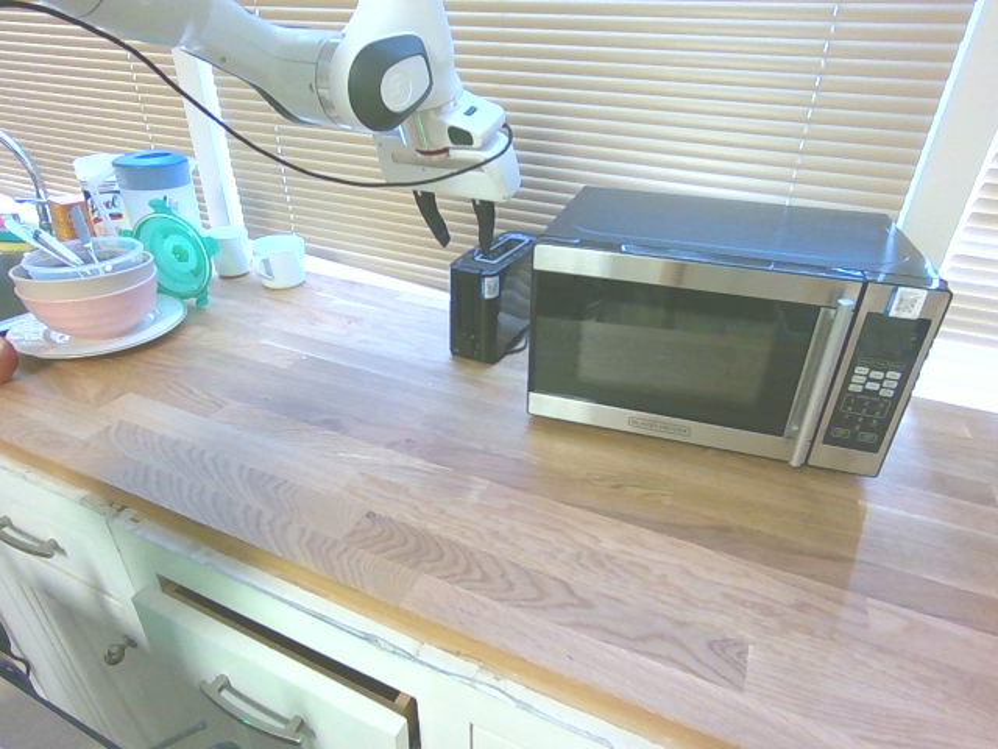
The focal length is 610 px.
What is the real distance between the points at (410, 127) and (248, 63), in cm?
17.9
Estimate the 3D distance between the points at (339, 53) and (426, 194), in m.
0.252
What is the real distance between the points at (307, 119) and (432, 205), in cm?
21.6
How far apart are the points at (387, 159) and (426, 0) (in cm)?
21.8
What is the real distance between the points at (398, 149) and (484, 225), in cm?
14.4
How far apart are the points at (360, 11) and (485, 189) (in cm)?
23.4
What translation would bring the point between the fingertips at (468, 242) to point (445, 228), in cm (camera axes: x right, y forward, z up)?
-3.4, 1.0, 2.2
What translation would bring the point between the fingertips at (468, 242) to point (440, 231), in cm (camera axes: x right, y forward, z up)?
-4.0, 0.2, 1.6
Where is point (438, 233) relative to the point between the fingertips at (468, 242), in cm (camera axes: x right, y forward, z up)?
-4.2, -0.1, 1.3
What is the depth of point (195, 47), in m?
0.546
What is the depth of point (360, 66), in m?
0.578
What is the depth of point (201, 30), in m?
0.467
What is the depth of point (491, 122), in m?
0.692
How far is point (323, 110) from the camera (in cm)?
62.6
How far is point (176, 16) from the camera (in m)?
0.431
